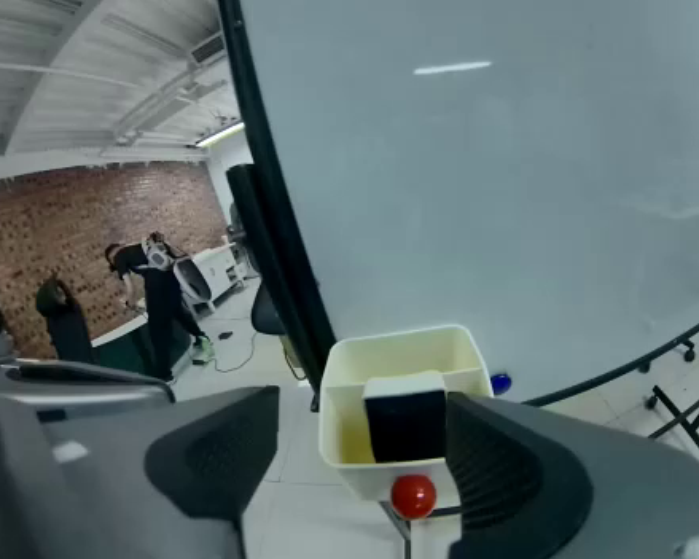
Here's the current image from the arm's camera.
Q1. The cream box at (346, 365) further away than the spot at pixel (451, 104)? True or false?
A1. True

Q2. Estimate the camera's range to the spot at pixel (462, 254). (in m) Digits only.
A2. 0.174

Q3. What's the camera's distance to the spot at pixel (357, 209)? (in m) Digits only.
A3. 0.171

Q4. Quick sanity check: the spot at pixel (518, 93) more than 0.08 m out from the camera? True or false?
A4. True

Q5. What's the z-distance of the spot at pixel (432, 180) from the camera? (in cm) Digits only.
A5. 15.5

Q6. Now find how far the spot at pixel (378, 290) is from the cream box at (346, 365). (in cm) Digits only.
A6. 7.6

